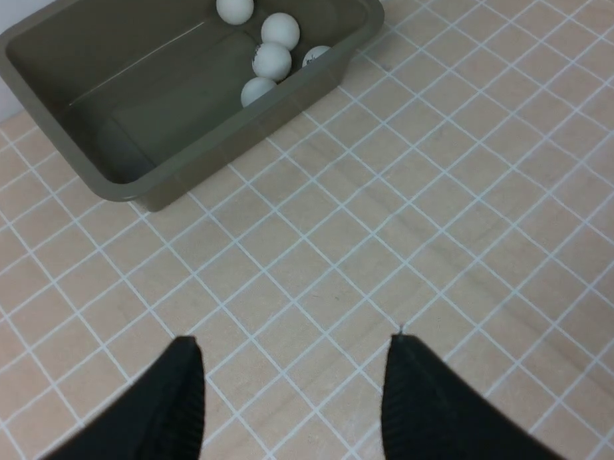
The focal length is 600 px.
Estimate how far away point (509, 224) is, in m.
0.533
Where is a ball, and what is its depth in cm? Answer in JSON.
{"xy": [233, 3], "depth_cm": 63.4}
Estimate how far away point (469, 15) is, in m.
0.651
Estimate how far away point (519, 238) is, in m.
0.527
